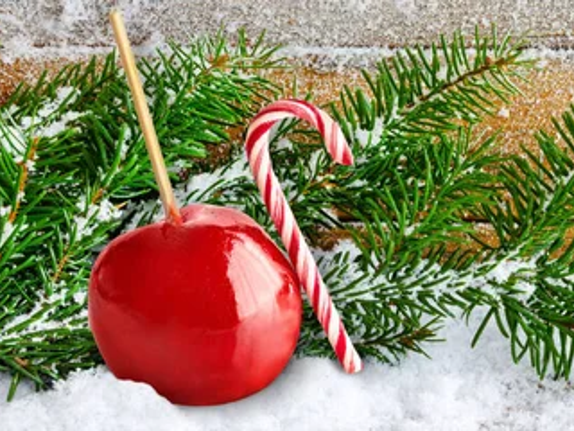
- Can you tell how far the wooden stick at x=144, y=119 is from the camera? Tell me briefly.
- Close to 21.7 inches.
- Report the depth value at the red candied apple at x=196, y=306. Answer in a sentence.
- That's 21.6 inches.
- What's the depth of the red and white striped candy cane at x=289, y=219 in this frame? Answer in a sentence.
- The depth is 23.5 inches.
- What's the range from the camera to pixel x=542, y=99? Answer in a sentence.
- I'd say 28.1 inches.
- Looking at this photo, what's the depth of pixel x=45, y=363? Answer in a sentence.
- The camera is 23.1 inches from pixel x=45, y=363.
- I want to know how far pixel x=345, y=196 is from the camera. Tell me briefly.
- Depth: 25.2 inches.
